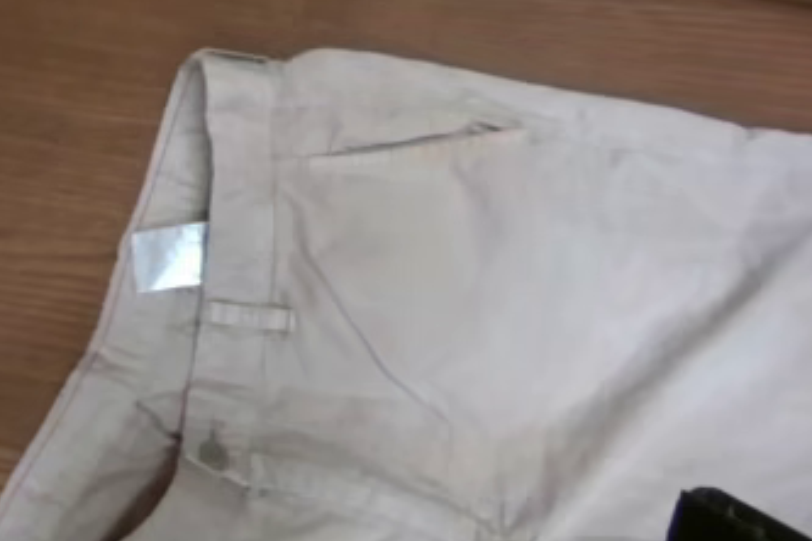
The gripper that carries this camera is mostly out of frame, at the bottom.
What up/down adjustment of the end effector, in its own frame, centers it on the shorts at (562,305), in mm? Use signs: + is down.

178

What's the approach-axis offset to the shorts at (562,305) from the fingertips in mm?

344

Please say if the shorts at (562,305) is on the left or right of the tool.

right

